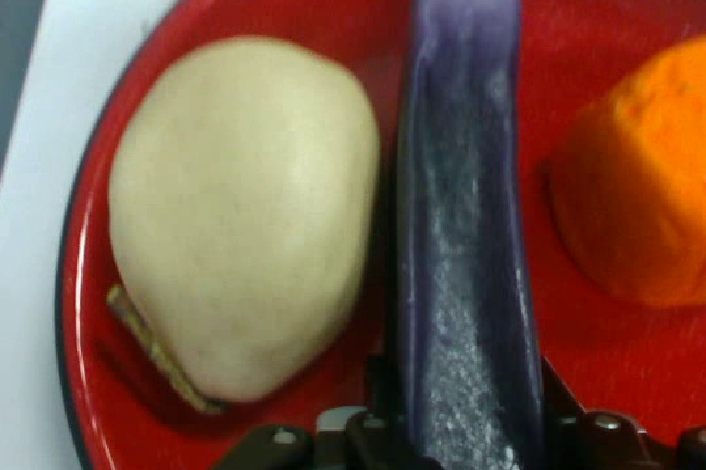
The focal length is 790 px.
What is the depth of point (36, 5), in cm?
29.5
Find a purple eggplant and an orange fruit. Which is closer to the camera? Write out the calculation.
Purple eggplant: at (465, 322), depth ~ 16.1 cm
Orange fruit: at (659, 190), depth ~ 19.1 cm
Depths: 16.1 < 19.1
Answer: purple eggplant
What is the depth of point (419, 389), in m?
0.156
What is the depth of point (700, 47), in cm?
19.7
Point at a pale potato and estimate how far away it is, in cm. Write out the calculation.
Location: (240, 212)
Endpoints: (214, 400), (263, 36)
Span in the image = sqrt((263 - 214)**2 + (400 - 36)**2) = 367 px
Real span ~ 9.8 cm
Depth = focal length * real span / span in the image = 790 * 9.8 / 367 = 21.1 cm
